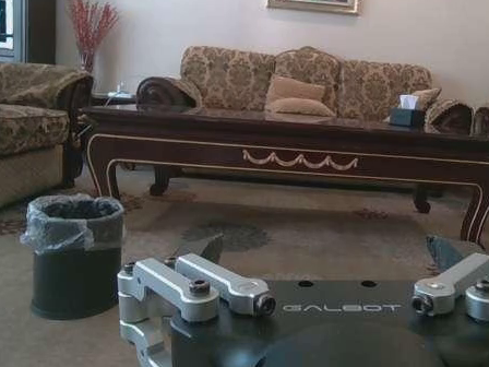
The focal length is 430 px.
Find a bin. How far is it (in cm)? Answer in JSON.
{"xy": [74, 234], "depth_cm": 107.7}
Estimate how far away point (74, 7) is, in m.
3.47
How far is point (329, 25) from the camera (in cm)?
379.3
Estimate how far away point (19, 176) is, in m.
1.94
